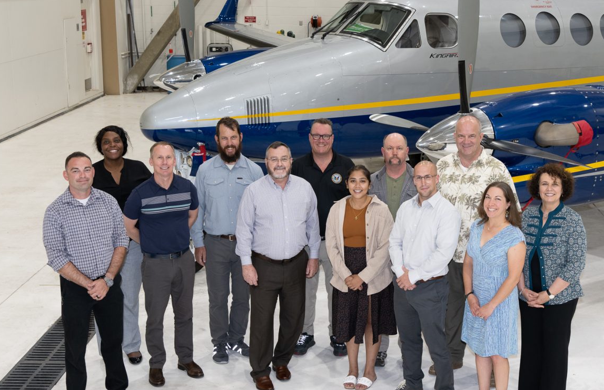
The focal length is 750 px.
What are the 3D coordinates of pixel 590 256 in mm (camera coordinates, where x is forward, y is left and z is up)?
(8470, -3306, -710)

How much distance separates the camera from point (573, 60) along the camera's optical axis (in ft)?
33.5

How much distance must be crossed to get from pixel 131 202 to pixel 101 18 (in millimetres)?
16385

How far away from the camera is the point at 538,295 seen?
4.94 m

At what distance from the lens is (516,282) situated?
476 centimetres

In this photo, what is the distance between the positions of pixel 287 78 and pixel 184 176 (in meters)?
1.73

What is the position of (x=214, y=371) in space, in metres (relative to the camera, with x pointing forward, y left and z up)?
(5.91, 0.70, -1.40)

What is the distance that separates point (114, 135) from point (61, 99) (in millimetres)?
13186

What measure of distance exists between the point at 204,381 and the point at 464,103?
4.12 m

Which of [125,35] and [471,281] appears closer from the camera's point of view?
[471,281]

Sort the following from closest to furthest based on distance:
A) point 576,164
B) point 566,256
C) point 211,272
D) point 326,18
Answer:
point 566,256 < point 211,272 < point 576,164 < point 326,18

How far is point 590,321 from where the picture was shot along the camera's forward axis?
22.2 ft

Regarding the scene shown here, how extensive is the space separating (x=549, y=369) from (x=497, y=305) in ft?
2.29

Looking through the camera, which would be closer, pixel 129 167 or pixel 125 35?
pixel 129 167

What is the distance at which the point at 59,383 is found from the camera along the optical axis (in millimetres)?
5748

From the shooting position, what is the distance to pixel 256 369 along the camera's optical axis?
5.61 m

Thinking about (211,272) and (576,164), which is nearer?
(211,272)

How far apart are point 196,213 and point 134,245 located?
22.3 inches

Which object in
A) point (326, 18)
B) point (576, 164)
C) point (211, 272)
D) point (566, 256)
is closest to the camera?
point (566, 256)

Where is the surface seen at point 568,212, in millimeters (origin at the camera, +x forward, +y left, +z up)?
(4864, -1754, -116)

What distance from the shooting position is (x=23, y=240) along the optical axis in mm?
9033

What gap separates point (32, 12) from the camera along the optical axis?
53.7ft

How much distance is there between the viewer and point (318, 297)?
296 inches
